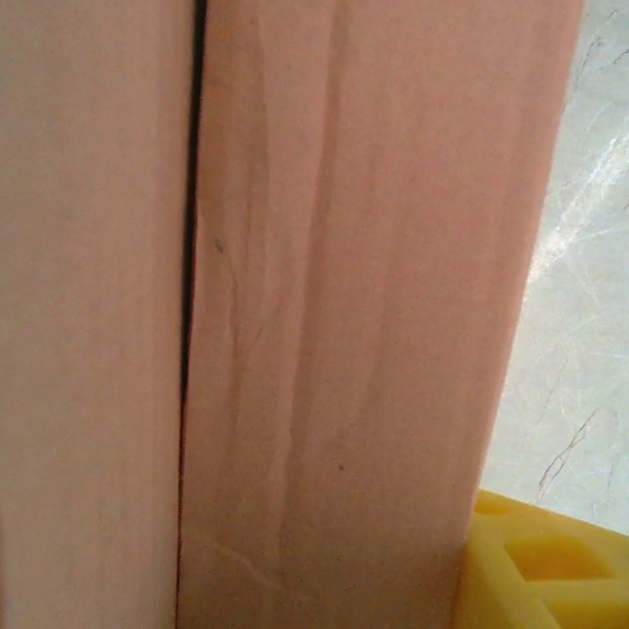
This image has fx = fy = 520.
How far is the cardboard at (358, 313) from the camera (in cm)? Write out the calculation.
Physical span ≈ 3.6 cm
Edge pixels: (194, 305), (516, 322)
Span in the image = √((516 − 194)² + (322 − 305)²) = 322 px
Distance = focal length × physical span / span in the image = 520 × 3.6 / 322 = 5.8 cm
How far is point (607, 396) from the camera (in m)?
0.174
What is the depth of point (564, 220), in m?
0.159
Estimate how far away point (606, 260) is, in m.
0.163
